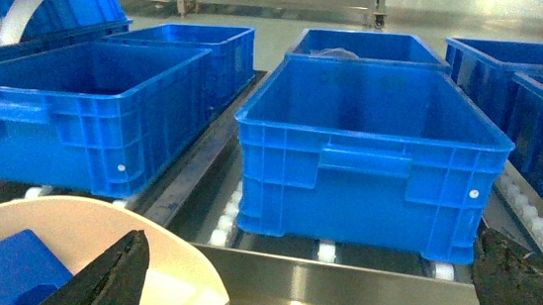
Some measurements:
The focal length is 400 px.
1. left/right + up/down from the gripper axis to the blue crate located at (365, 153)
9.4 centimeters right; 15.4 centimeters down
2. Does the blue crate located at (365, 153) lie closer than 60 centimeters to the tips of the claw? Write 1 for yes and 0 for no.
1
